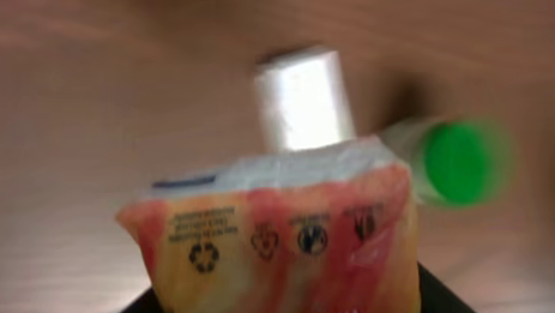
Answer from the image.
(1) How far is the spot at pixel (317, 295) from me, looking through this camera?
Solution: 6 cm
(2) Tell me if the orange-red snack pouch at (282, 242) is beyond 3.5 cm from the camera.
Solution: yes
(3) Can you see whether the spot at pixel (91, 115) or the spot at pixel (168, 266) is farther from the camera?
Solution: the spot at pixel (91, 115)
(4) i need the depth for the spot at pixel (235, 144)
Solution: 32 cm
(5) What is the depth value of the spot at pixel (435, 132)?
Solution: 28 cm
